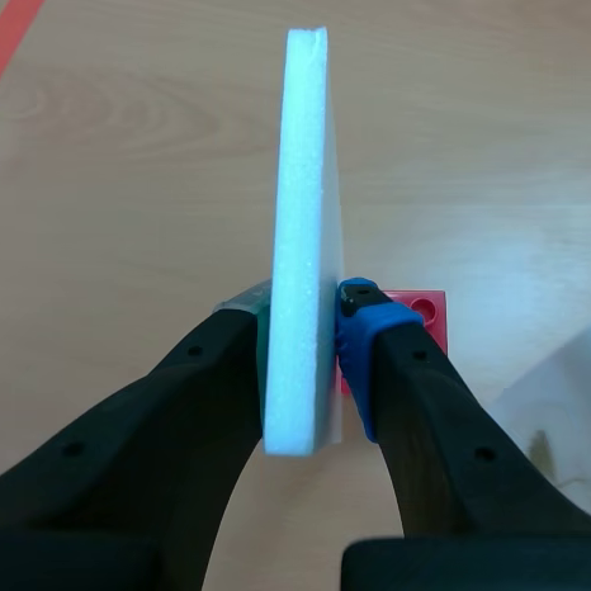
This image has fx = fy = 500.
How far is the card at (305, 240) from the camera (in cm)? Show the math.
Real span ≈ 8.2 cm
Endpoints: (300, 456), (310, 30)
Span in pixels = √((310 - 300)² + (456 - 30)²) = 426 px
Distance from the camera = focal length × real span / span in pixels = 500 × 8.2 / 426 = 9.6 cm
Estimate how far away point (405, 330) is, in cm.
9.8
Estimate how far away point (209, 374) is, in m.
0.084
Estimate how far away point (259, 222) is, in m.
0.216
